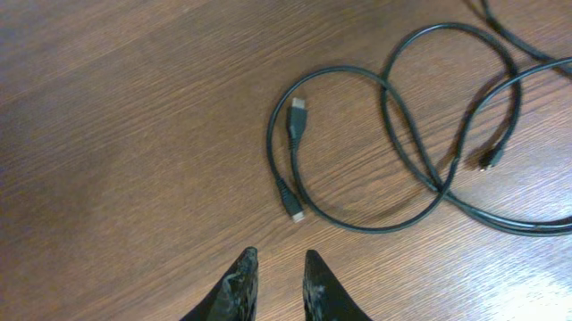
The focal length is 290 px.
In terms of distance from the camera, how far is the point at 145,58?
32.6 centimetres

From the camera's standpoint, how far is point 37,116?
32.4 centimetres

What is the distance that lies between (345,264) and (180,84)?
0.841 feet

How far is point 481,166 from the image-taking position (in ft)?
0.927

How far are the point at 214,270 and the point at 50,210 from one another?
190mm

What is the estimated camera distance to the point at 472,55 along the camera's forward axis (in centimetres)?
30.1

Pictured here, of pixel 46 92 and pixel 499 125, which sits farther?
pixel 46 92

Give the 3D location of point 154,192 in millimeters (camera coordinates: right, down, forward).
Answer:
(-138, 32, 302)

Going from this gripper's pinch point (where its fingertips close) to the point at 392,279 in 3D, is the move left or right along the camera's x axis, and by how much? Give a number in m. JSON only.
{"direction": "right", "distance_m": 0.101}

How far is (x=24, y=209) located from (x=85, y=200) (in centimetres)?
6.8

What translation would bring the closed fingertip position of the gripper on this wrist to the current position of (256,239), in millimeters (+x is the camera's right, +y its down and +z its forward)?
(-29, 44, 192)

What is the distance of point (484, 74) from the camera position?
297 mm

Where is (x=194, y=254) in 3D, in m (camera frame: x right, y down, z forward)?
(-0.092, 0.093, 0.289)

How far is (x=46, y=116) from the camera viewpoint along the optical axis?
32.3cm

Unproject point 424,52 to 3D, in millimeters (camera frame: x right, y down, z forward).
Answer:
(145, -116, 305)

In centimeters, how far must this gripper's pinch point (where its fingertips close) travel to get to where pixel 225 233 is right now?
20.8

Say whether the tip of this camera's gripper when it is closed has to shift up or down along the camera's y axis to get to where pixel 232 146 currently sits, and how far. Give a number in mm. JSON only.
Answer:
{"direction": "up", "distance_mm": 49}

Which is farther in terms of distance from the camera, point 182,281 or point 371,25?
point 371,25

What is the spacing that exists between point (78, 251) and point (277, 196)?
0.215m

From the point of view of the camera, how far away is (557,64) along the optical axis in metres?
0.289

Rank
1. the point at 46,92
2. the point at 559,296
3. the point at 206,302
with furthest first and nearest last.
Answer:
the point at 46,92 > the point at 559,296 > the point at 206,302

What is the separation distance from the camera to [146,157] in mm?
308

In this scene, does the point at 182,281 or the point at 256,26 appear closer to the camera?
the point at 182,281

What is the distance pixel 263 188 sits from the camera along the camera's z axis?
0.966 ft

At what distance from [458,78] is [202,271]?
12.82 inches

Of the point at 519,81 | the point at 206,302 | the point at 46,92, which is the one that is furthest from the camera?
the point at 46,92

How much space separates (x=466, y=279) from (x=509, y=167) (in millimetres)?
117
